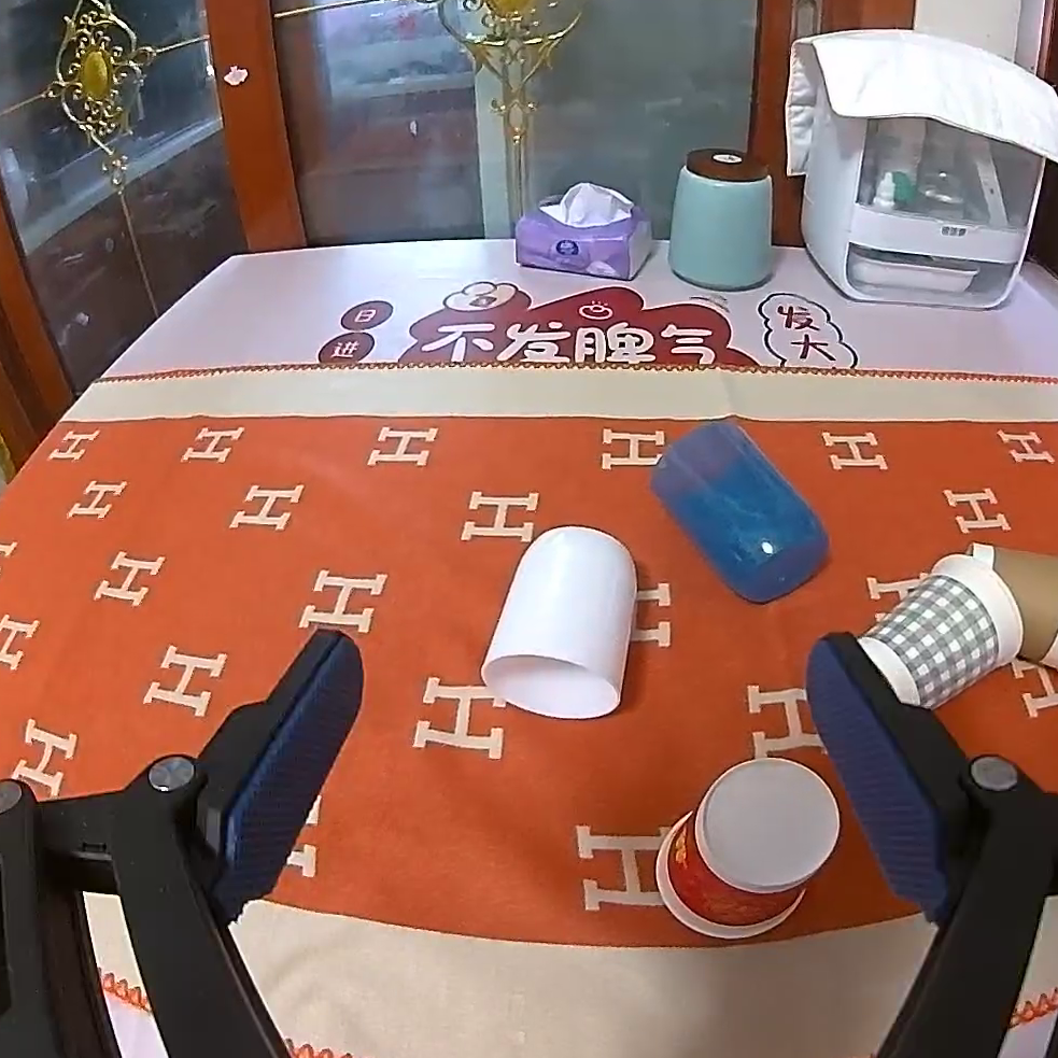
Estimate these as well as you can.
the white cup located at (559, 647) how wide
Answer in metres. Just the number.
0.067
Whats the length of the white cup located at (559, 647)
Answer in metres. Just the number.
0.104
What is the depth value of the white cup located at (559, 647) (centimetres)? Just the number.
30.5
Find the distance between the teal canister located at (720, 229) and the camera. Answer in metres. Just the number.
0.672
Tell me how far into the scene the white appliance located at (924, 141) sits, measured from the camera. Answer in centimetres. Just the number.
59.7
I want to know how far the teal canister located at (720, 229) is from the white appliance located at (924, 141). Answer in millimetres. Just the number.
256
